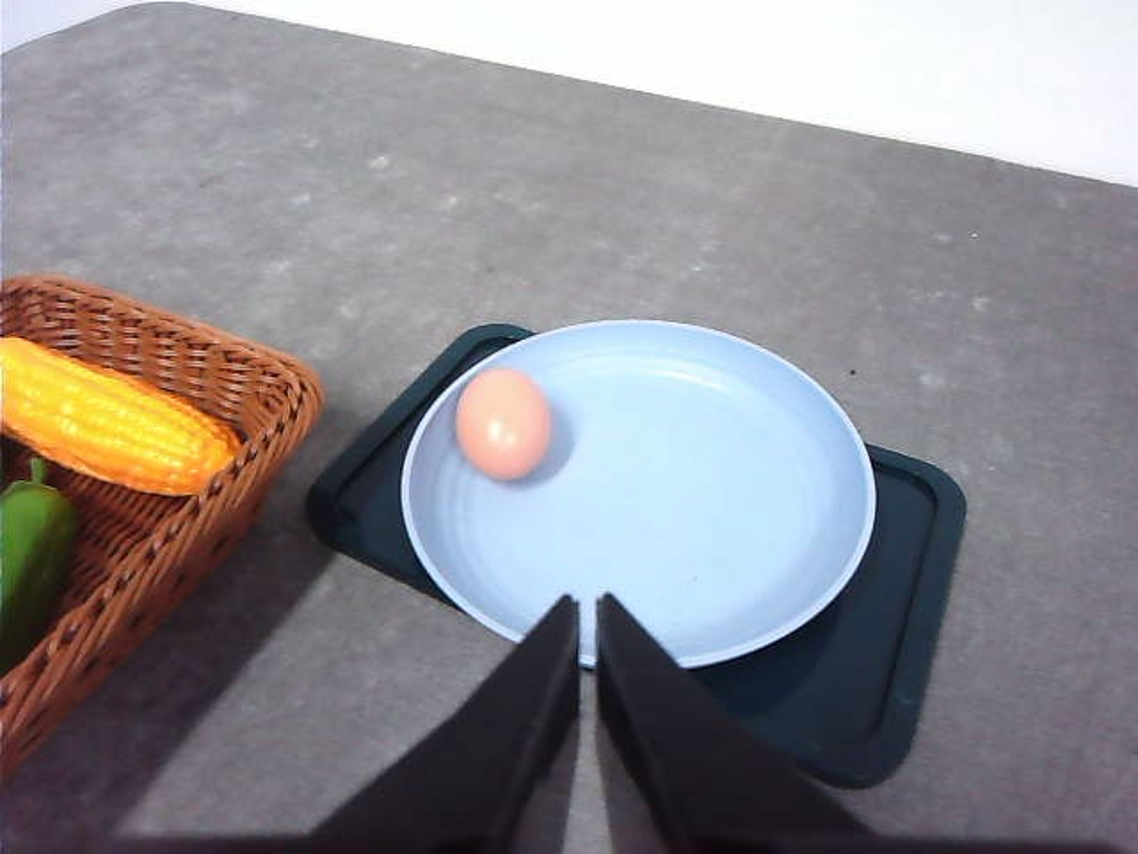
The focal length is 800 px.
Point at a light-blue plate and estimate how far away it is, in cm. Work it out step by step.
Pixel: (701, 488)
Endpoints: (402, 488), (873, 497)
Size in pixels = √((873 - 402)² + (497 - 488)²) = 471 px
True size ≈ 19.4 cm
Distance from the camera = focal length × true size / size in pixels = 800 × 19.4 / 471 = 33.0 cm
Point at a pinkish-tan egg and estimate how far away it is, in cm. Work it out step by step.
Pixel: (504, 422)
Endpoints: (503, 369), (503, 479)
Size in pixels = 479 - 369 = 110 px
True size ≈ 5.1 cm
Distance from the camera = focal length × true size / size in pixels = 800 × 5.1 / 110 = 37.1 cm
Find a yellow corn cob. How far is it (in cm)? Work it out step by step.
Pixel: (93, 418)
Endpoints: (91, 476), (125, 375)
Size in pixels = √((125 - 91)² + (476 - 375)²) = 107 px
True size ≈ 4.5 cm
Distance from the camera = focal length × true size / size in pixels = 800 × 4.5 / 107 = 33.6 cm
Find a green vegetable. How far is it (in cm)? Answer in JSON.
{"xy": [38, 516], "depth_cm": 30.7}
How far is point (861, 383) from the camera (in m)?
0.43
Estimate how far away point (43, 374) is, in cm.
34.6
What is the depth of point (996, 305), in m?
0.48
